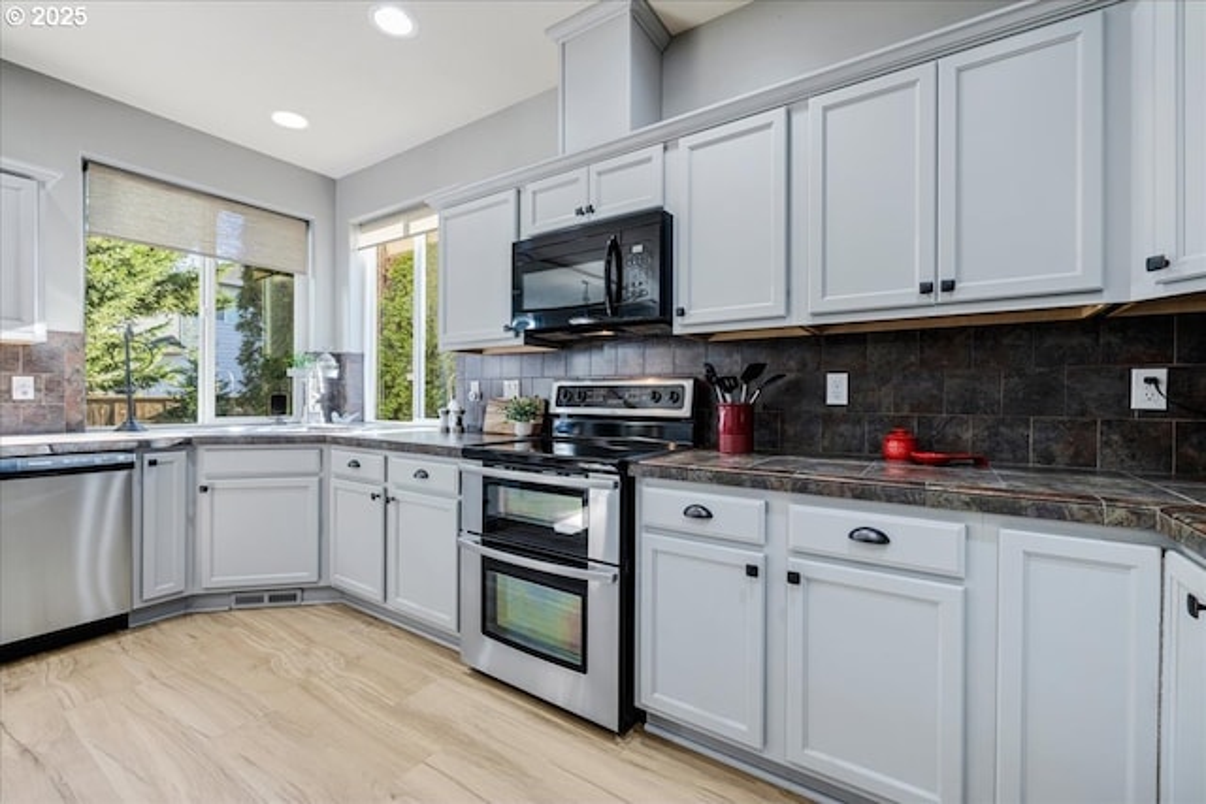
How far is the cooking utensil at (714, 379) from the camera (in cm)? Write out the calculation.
Opposite edges: (704, 362), (721, 398)
Physical size ≈ 15.6 cm
Size in pixels = sqrt((721 - 704)^2 + (398 - 362)^2) = 40 px
Focal length ≈ 550 px
Distance from the camera = focal length * physical size / size in pixels = 550 * 15.6 / 40 = 214.5 cm
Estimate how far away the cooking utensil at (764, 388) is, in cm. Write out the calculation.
Opposite edges: (750, 403), (785, 373)
Physical size ≈ 18.3 cm
Size in pixels = sqrt((785 - 750)^2 + (403 - 373)^2) = 46 px
Distance from the camera = focal length * physical size / size in pixels = 550 * 18.3 / 46 = 218.8 cm
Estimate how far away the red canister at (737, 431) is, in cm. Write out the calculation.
Opposite edges: (735, 402), (735, 454)
Physical size ≈ 19.6 cm
Size in pixels = 454 - 402 = 52 px
Distance from the camera = focal length * physical size / size in pixels = 550 * 19.6 / 52 = 207.3 cm
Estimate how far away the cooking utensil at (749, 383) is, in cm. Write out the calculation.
Opposite edges: (755, 362), (746, 402)
Physical size ≈ 15.5 cm
Size in pixels = sqrt((755 - 746)^2 + (402 - 362)^2) = 41 px
Distance from the camera = focal length * physical size / size in pixels = 550 * 15.5 / 41 = 207.9 cm
